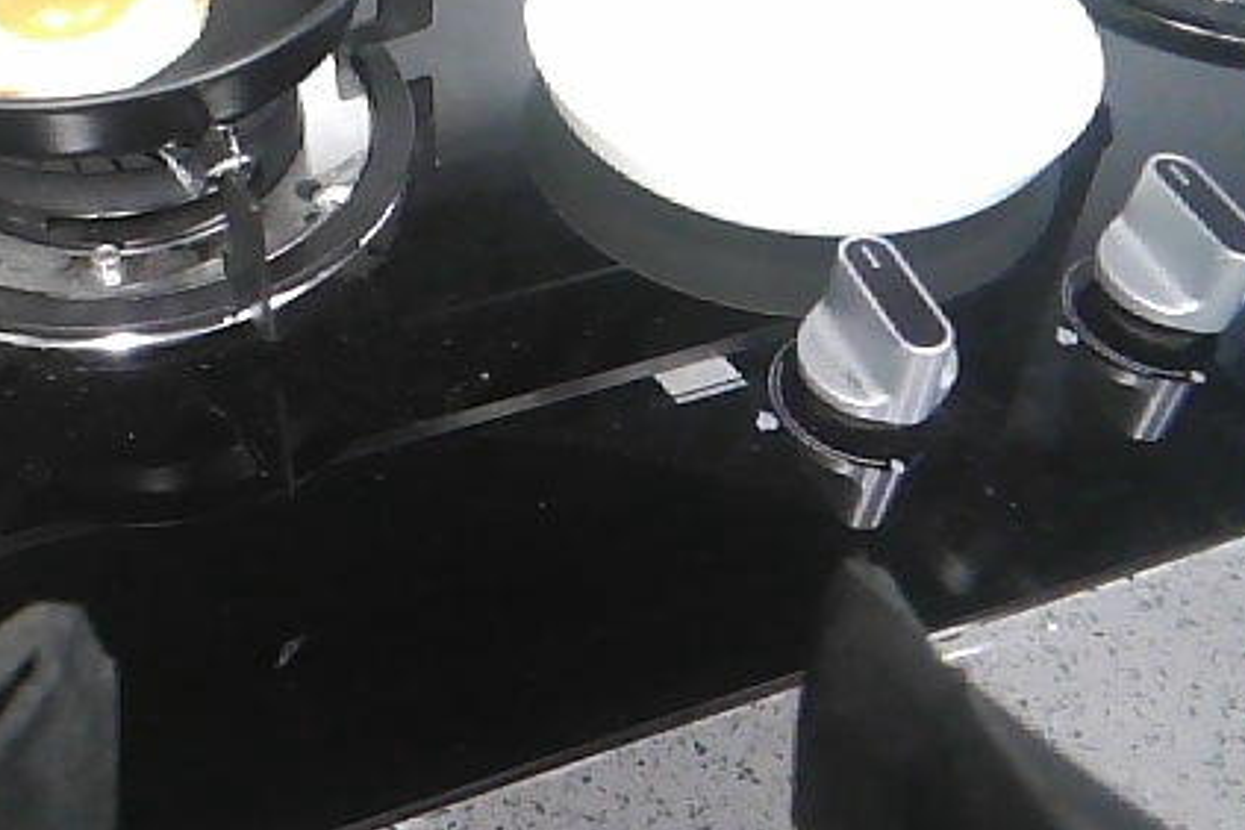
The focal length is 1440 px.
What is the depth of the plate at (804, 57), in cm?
46.1
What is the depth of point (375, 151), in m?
0.442
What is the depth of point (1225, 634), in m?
0.341
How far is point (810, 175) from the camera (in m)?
0.434
